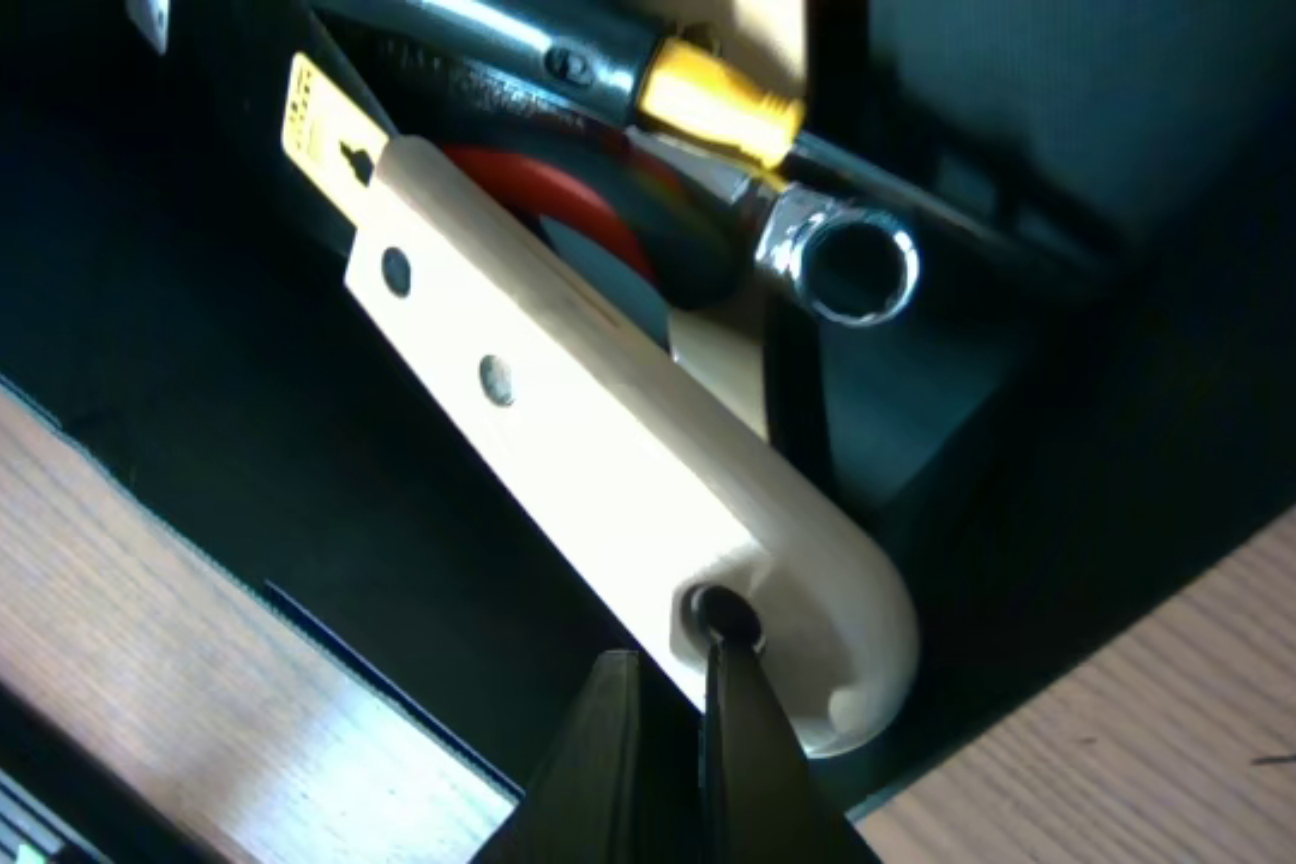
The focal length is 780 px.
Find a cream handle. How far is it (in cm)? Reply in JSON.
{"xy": [586, 411], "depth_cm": 9.6}
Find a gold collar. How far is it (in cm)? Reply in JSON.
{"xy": [706, 97], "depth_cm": 11.2}
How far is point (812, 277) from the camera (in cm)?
11.5
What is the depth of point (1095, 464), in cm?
9.5
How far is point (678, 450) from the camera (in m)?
0.09
